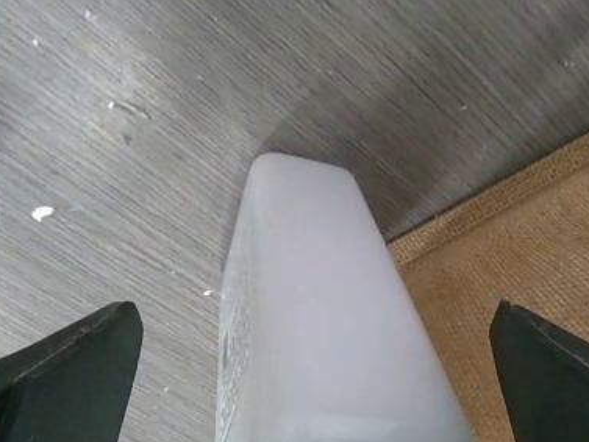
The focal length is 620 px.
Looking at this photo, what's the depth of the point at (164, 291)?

Maybe 287 millimetres.

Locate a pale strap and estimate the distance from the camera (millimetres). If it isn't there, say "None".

None

